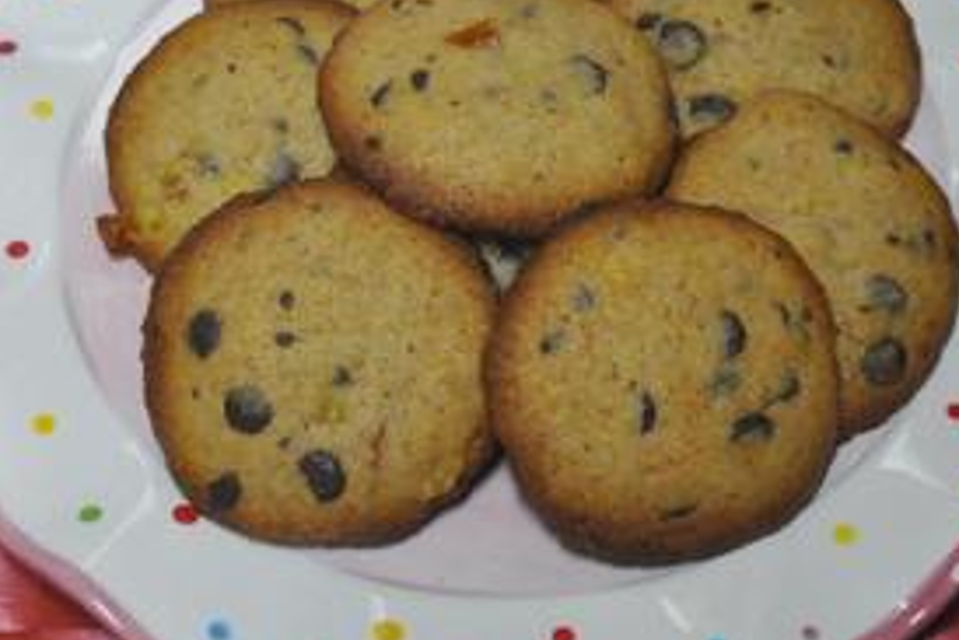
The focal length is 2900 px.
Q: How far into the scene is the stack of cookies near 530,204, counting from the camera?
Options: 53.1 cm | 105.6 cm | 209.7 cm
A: 53.1 cm
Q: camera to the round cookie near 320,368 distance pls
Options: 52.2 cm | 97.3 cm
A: 52.2 cm
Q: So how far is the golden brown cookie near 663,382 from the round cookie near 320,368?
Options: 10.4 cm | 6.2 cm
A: 6.2 cm
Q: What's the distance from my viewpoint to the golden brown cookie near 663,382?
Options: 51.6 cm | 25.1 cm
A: 51.6 cm
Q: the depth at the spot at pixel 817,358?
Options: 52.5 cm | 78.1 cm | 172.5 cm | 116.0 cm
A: 52.5 cm
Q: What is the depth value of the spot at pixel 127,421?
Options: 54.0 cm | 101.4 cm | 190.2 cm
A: 54.0 cm
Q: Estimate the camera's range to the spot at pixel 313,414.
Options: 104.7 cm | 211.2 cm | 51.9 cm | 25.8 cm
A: 51.9 cm
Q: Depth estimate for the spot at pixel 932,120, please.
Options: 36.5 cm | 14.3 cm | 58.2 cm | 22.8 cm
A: 58.2 cm
